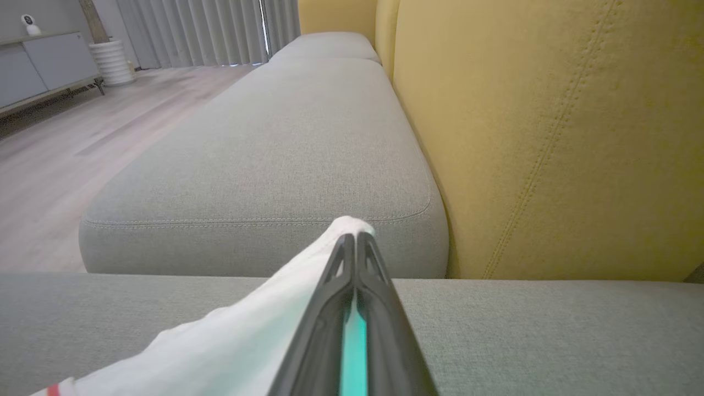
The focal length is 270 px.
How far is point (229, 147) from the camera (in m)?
0.452
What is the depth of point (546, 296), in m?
0.229
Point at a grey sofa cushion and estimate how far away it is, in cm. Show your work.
Pixel: (294, 155)
Edge pixels: (129, 165), (428, 168)
Size in pixels = sqrt((428 - 129)**2 + (168 - 165)**2) = 299 px
Real size ~ 49.6 cm
Depth = focal length * real size / size in pixels = 270 * 49.6 / 299 = 44.8 cm
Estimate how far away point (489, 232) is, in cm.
33.5
